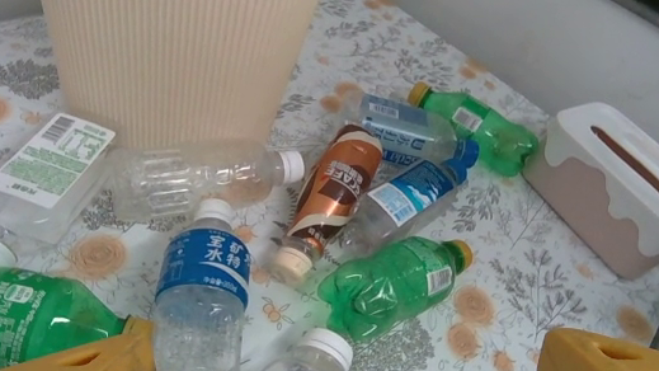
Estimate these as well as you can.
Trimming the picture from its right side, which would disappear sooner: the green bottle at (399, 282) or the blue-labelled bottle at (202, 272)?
the green bottle
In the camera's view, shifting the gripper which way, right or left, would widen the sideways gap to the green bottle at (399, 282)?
left
